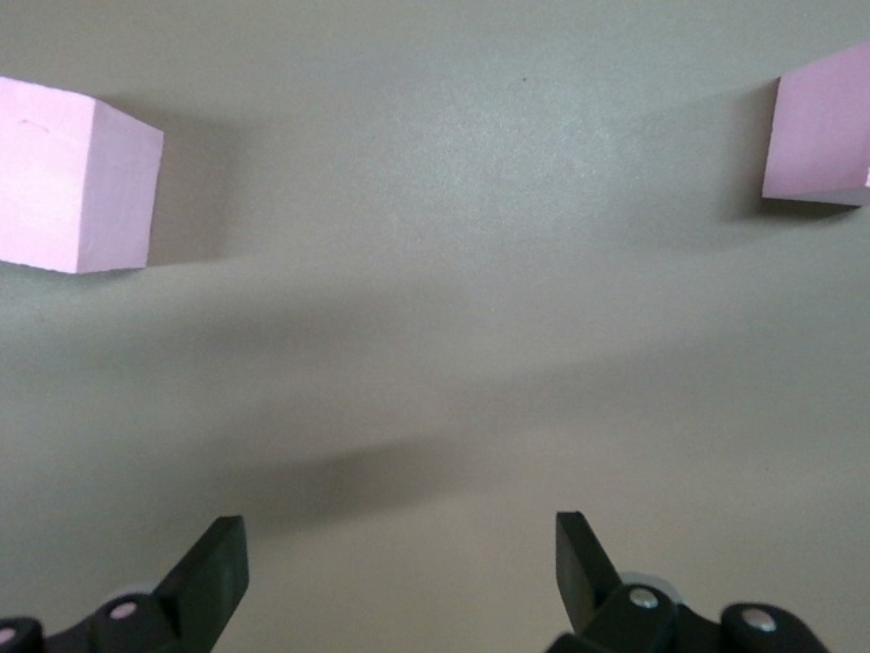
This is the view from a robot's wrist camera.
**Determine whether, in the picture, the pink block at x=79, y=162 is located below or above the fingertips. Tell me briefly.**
In the picture, the pink block at x=79, y=162 is above the fingertips.

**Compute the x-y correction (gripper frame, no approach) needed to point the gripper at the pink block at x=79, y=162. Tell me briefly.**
You'd move 11.6 cm to the left and 11.5 cm up.

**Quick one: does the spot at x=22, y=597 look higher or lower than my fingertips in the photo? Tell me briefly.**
The spot at x=22, y=597 is lower in the photo.

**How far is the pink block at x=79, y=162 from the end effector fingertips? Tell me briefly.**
My estimate: 16.7 cm.

